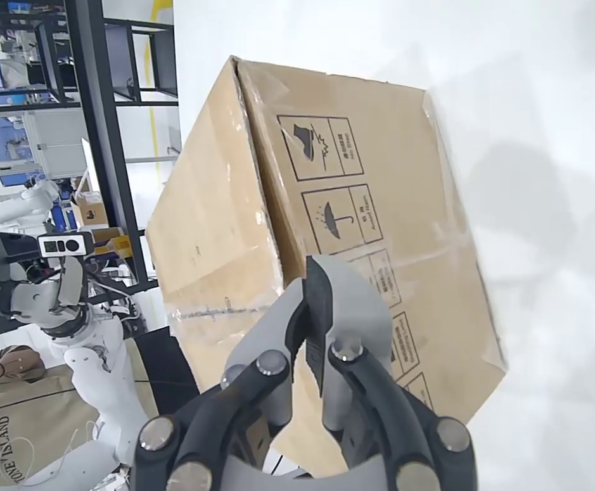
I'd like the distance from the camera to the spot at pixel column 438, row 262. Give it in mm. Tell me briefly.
Roughly 207 millimeters.
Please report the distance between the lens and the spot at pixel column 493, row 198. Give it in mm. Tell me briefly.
Estimated at 213 millimeters.
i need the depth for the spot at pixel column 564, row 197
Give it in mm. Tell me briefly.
About 177 millimeters from the camera.
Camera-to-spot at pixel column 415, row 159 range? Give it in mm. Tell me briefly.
Maybe 213 millimeters.
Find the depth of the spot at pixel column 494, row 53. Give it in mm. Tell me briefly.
Approximately 192 millimeters.
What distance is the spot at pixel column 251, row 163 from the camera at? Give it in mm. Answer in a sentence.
That's 154 millimeters.
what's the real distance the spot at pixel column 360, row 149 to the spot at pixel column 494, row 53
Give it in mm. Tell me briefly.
About 118 millimeters.
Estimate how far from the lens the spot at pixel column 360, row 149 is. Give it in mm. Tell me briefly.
Roughly 185 millimeters from the viewpoint.
